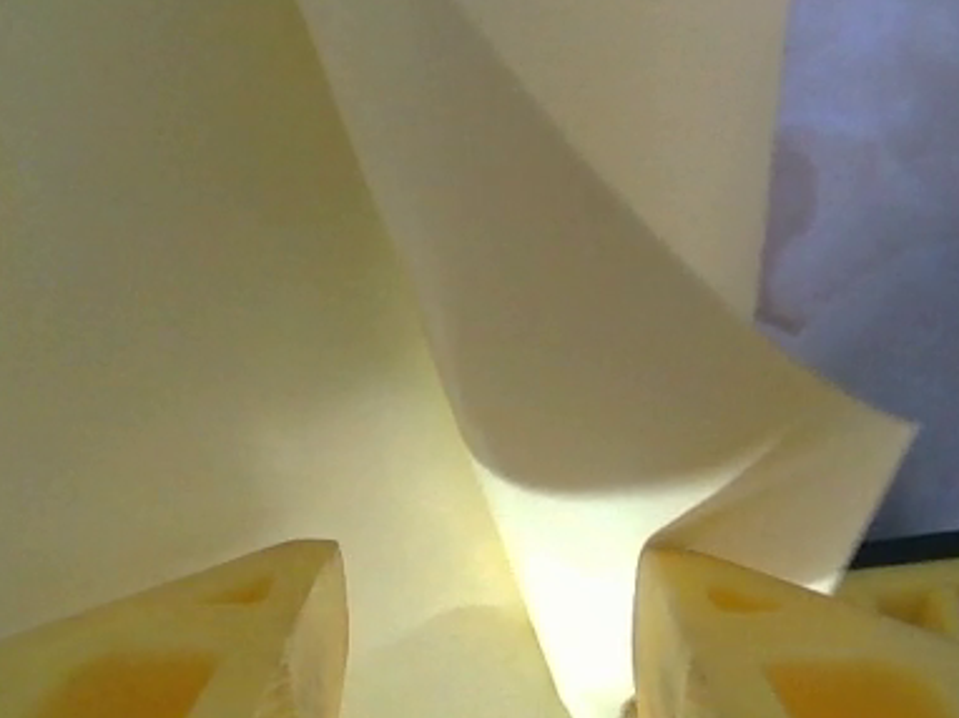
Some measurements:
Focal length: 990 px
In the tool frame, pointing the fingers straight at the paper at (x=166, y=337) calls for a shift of 1.2 inches left and 0.8 inches up.
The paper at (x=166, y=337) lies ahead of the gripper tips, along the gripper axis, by 0.4 inches.
